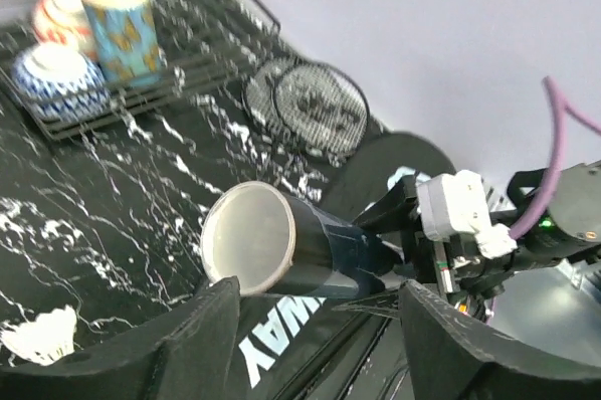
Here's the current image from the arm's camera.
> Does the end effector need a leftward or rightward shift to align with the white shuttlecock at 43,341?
Left
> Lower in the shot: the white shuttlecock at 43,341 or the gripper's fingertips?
The white shuttlecock at 43,341
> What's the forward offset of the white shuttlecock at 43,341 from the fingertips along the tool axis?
10.5cm
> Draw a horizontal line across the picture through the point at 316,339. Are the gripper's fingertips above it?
Yes
